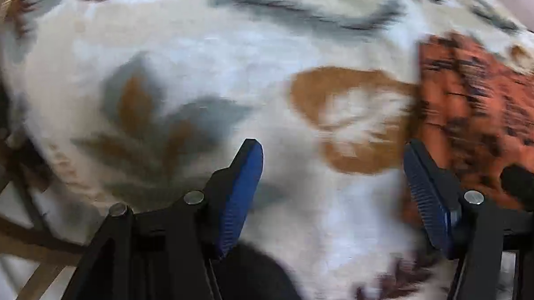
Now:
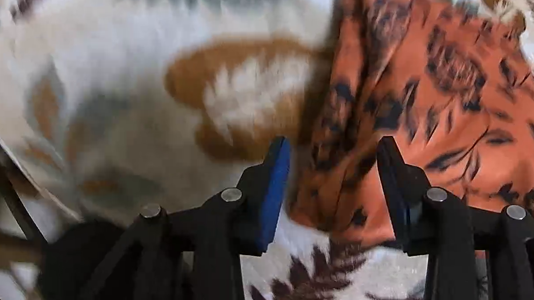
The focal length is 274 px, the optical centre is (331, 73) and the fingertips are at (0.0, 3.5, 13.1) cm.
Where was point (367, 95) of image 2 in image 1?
[476, 132]
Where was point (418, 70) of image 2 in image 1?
[499, 115]
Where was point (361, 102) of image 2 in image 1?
[471, 137]
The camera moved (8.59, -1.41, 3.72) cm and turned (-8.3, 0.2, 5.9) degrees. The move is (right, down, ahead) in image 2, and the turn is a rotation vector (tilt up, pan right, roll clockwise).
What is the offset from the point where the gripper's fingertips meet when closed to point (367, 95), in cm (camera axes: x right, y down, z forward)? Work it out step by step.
Same point in image 1: (476, 132)
Lens distortion: too large to triangulate
Depth by eye: about 17.1 cm
Right of the camera = (x - centre x) * depth / focal length = (367 - 331) * 17.1 / 274 = 2.2 cm
Down from the camera = (y - centre y) * depth / focal length = (95 - 73) * 17.1 / 274 = 1.4 cm
From the fingertips = (right, down, depth) - fingertips = (2.2, 1.4, 17.1) - (0.0, 3.5, 13.1) = (2.2, -2.1, 4.0) cm
Is that point where the fingertips would close? no
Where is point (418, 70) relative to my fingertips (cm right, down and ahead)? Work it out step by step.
Same point in image 1: (499, 115)
Lens distortion: too large to triangulate
Depth by eye: about 18.4 cm
Right of the camera: about 6.0 cm
Down from the camera: about -0.2 cm
From the fingertips = (right, down, depth) - fingertips = (6.0, -0.2, 18.4) - (0.0, 3.5, 13.1) = (6.0, -3.7, 5.3) cm
Is that point where the fingertips would close? no
